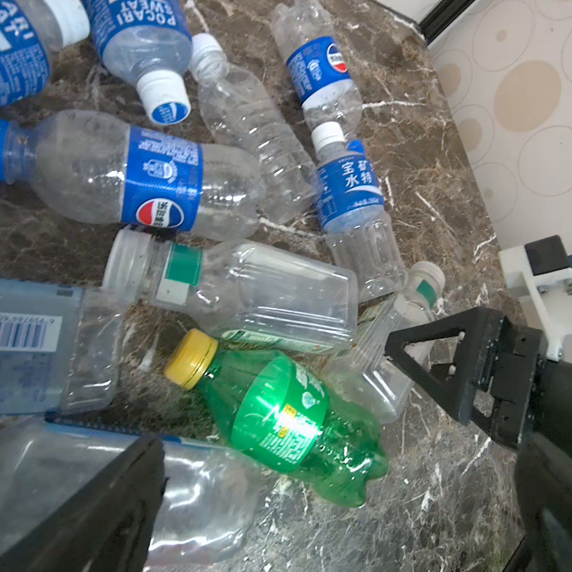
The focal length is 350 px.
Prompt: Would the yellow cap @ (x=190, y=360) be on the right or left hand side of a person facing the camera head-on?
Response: Right.

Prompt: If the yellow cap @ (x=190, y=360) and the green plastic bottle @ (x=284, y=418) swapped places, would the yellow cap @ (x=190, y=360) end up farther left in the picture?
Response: No.

